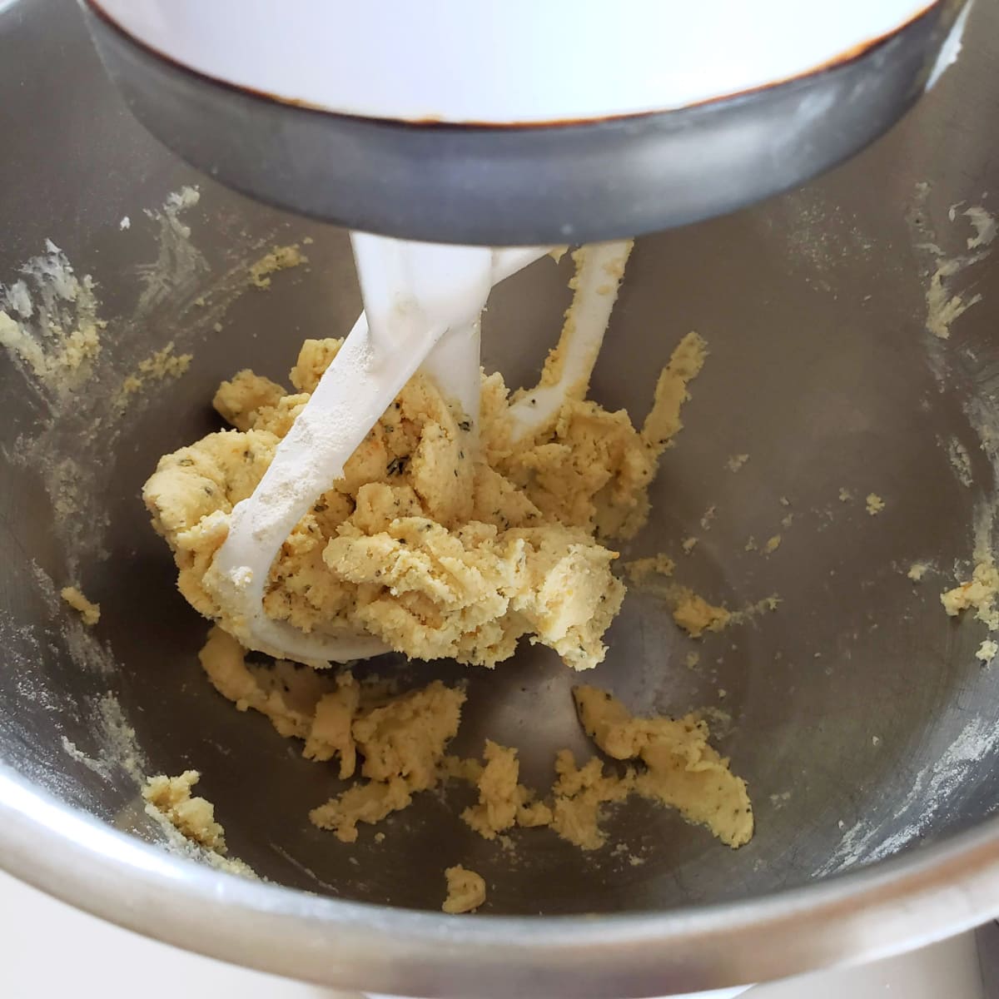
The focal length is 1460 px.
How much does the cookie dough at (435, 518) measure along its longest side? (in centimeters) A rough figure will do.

Looks like 13cm.

